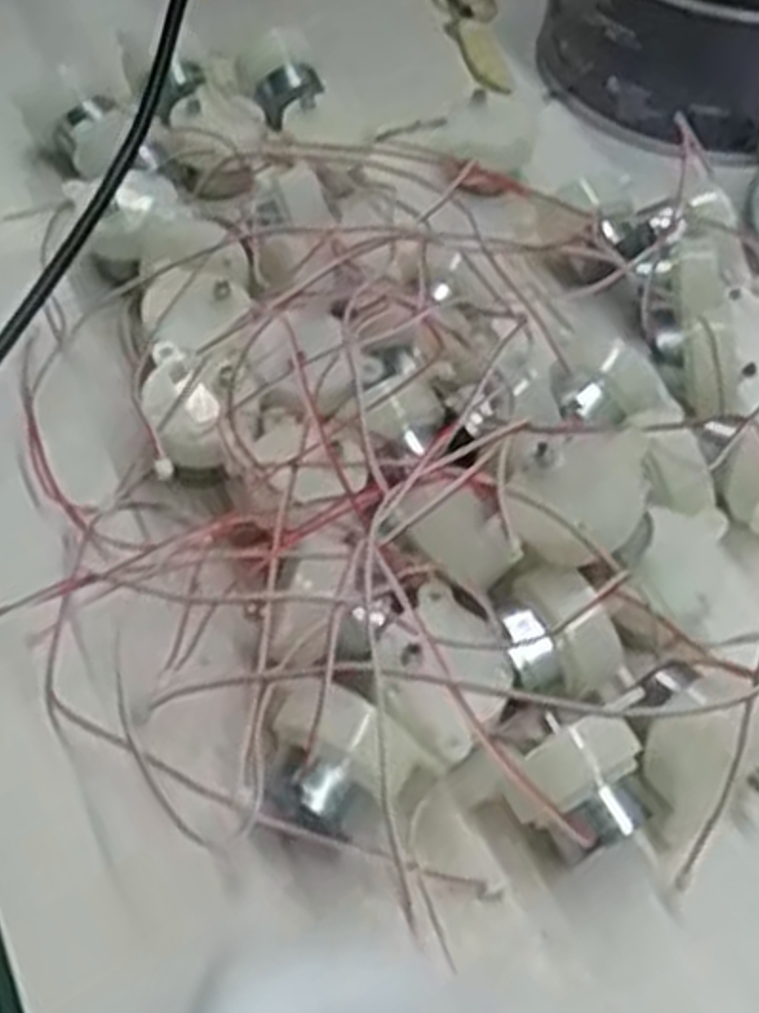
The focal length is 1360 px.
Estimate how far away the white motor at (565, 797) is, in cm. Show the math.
Edges: (500, 788), (644, 788)
Real size ≈ 3.2 cm
Apparent size = 644 - 500 = 144 px
Distance from the camera = focal length · real size / apparent size = 1360 · 3.2 / 144 = 30.2 cm
